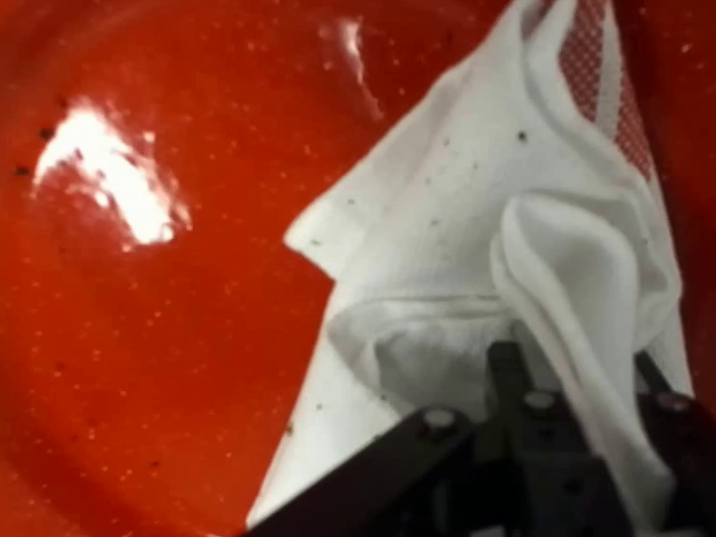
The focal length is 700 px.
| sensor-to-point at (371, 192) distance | 16.4cm |
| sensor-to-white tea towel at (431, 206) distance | 15.0cm |
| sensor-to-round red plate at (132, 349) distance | 20.2cm |
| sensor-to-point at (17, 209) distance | 19.1cm |
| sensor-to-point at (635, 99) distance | 14.8cm |
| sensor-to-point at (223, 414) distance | 20.6cm |
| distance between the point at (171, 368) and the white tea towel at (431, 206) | 9.5cm |
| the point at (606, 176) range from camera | 14.1cm |
